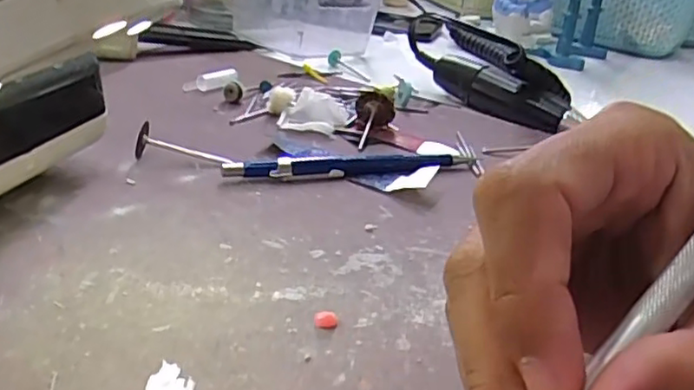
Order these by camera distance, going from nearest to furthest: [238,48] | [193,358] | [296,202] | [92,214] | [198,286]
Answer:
[193,358] → [198,286] → [92,214] → [296,202] → [238,48]

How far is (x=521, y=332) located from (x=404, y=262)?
13.1cm

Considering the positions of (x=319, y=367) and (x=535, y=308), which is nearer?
(x=535, y=308)

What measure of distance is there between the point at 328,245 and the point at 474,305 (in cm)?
12.1

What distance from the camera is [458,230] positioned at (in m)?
0.282

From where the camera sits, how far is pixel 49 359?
18.5cm

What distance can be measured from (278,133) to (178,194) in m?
0.091

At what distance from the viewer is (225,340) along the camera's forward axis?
201 millimetres

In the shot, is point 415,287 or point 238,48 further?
point 238,48

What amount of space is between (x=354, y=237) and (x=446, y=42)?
39.6 cm

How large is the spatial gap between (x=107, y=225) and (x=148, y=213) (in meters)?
0.018

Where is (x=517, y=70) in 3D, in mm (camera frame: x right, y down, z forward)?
(108, -79, 403)

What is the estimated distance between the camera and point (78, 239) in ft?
0.799

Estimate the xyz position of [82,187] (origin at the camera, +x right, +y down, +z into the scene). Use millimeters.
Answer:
(-116, -3, 280)

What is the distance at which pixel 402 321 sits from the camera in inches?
8.67

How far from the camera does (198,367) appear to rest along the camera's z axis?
0.188 metres

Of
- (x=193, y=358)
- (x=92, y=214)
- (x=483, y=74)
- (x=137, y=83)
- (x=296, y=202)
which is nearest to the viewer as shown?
(x=193, y=358)

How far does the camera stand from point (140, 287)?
0.220m

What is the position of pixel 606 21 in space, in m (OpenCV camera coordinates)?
(0.265, -0.178, 0.651)

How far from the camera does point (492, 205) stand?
13.2cm

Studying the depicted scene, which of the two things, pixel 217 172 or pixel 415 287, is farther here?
pixel 217 172

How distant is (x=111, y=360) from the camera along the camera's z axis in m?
0.188
